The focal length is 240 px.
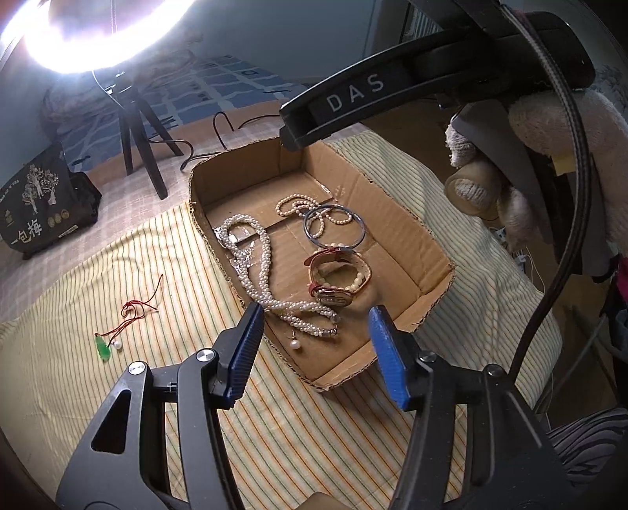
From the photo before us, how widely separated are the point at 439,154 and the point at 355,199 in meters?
1.17

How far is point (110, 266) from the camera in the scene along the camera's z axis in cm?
22.4

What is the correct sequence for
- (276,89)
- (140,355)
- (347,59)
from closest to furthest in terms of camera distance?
(140,355), (276,89), (347,59)

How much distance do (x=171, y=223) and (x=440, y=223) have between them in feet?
1.22

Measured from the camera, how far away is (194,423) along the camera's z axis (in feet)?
0.15

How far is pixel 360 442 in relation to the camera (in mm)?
158

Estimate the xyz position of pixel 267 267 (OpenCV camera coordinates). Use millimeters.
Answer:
(-47, 20, 242)

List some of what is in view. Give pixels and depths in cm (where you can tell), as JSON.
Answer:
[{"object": "blue bangle", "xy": [359, 235]}, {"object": "bead bracelet", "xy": [334, 290]}, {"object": "long pearl strand", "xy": [255, 259]}, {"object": "small pearl necklace", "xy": [298, 204]}, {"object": "shallow cardboard box", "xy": [432, 251], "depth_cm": 22.2}, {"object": "loose pearl", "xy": [294, 344], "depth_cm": 20.2}]

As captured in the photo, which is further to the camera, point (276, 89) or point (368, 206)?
point (276, 89)

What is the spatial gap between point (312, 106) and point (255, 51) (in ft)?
5.66

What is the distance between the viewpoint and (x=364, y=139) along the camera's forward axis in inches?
16.49

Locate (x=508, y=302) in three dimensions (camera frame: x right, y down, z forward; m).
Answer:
(0.275, 0.077, 0.254)

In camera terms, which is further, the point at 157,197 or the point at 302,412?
the point at 157,197

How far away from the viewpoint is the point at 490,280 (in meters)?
0.26

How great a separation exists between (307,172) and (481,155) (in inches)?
10.68

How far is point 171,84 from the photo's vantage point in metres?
0.69

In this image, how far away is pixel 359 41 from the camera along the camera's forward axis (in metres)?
1.44

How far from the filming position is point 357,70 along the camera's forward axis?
0.201 ft
